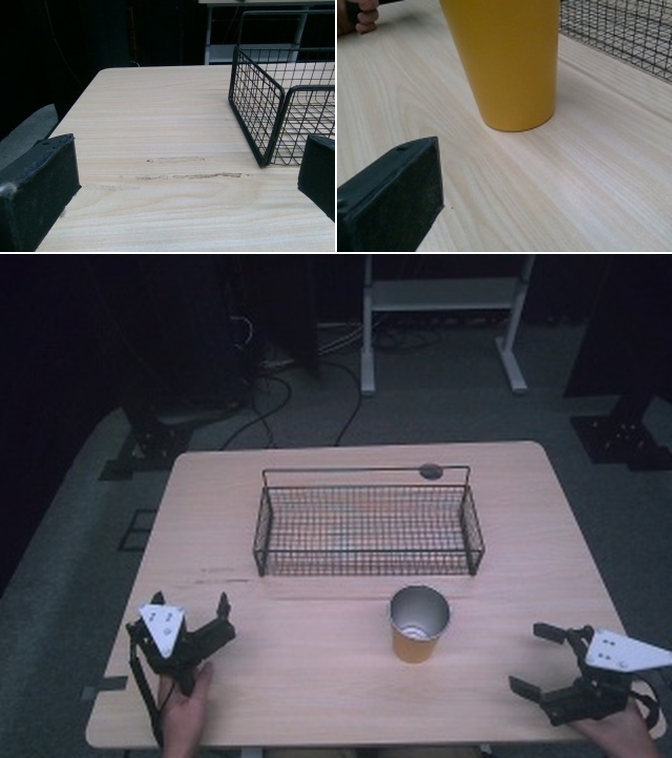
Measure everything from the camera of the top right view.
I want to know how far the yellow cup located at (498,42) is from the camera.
6.9 inches.
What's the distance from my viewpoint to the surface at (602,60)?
11.8 inches.
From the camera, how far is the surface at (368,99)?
11.7 inches.
